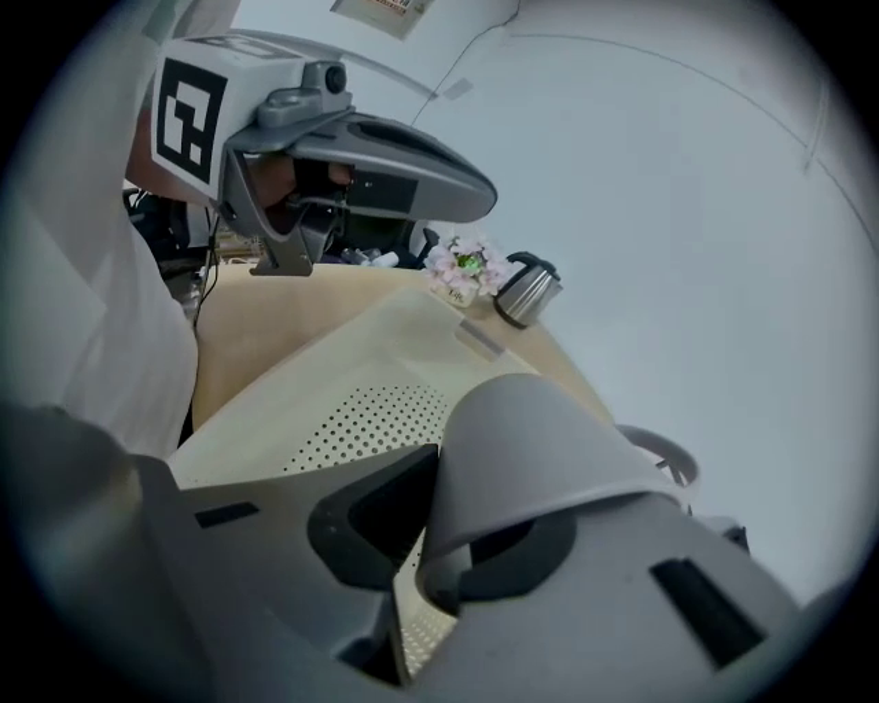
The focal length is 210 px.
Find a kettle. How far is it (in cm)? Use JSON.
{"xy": [526, 294], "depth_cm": 59.5}
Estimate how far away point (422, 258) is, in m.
1.045
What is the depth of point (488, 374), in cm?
30.4
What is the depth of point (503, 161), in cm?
75.1
